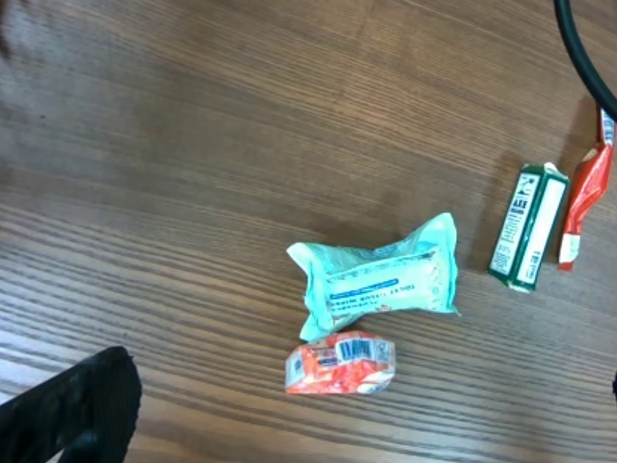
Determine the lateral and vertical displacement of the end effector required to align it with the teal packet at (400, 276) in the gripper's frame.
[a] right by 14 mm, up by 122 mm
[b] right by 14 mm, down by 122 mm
b

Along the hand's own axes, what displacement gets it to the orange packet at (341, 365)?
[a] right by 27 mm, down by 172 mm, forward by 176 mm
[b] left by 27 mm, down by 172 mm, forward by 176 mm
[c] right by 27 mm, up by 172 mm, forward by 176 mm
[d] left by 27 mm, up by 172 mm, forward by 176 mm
b

